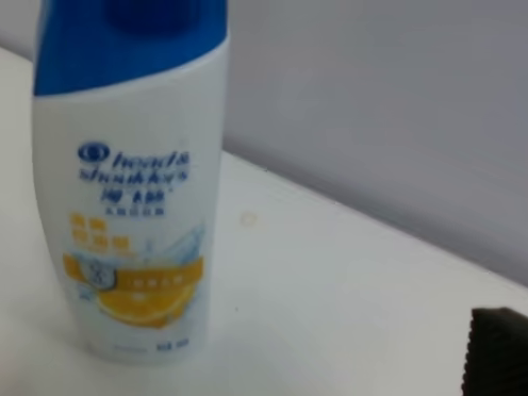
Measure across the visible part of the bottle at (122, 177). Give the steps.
True size ≈ 5.7 cm
Endpoints: (33, 172), (218, 183)
Size in pixels = √((218 - 33)² + (183 - 172)²) = 185 px
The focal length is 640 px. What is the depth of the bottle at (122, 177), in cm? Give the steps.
Depth = focal length · true size / size in pixels = 640 · 5.7 / 185 = 19.7 cm
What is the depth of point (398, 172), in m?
0.332
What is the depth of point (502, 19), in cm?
25.2
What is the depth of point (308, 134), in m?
0.346
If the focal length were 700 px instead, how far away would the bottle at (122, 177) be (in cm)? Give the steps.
Depth = focal length · true size / size in pixels = 700 · 5.7 / 185 = 21.6 cm
